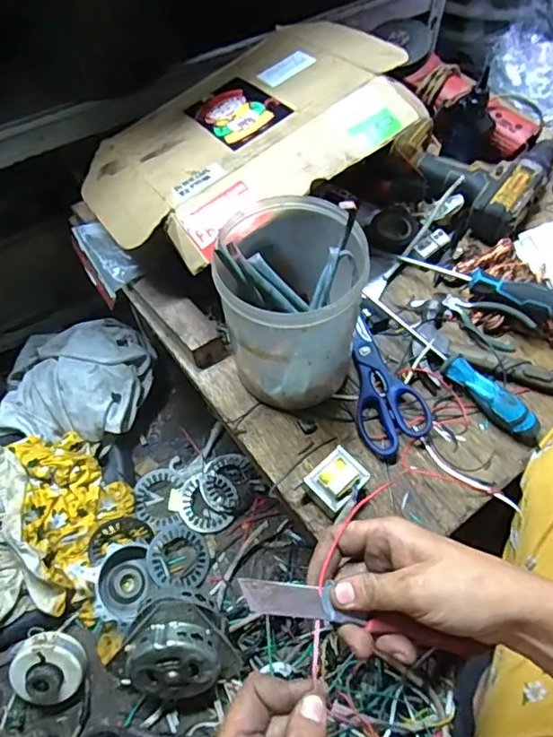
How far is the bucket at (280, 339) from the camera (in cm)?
52.4
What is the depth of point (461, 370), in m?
0.56
